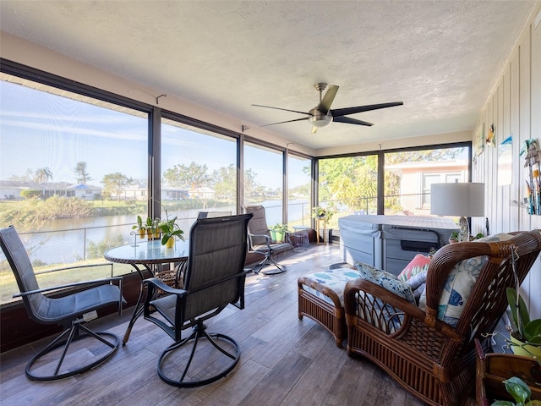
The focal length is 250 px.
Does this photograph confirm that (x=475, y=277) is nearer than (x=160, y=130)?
Yes

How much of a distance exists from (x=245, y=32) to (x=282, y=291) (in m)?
2.84

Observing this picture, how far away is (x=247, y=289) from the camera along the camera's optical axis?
11.0ft

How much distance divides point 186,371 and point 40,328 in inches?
61.3

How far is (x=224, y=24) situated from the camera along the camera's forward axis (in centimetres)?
193

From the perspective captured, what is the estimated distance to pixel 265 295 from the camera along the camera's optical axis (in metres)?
3.16

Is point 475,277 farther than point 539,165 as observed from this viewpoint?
No

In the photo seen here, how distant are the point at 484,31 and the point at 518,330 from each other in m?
2.19

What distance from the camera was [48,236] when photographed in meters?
2.38

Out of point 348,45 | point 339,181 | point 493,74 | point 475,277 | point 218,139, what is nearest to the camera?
point 475,277

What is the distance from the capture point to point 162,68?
8.59 feet

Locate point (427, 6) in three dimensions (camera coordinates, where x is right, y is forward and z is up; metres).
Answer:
(1.08, 1.74, 1.35)

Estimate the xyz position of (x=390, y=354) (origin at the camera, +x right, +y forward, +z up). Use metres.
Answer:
(0.80, 1.68, -1.00)

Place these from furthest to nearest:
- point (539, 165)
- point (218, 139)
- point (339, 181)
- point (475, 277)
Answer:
point (339, 181) > point (218, 139) > point (539, 165) > point (475, 277)

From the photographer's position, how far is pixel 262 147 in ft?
17.1

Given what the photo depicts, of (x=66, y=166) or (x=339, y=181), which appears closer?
(x=66, y=166)

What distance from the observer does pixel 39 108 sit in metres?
2.30

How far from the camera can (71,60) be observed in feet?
8.00

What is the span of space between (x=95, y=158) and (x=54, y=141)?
368mm

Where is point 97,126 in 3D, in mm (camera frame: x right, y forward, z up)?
(-1855, 2715, 821)

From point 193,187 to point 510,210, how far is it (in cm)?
364

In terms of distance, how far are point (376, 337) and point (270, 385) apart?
79 centimetres

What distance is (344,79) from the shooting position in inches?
111
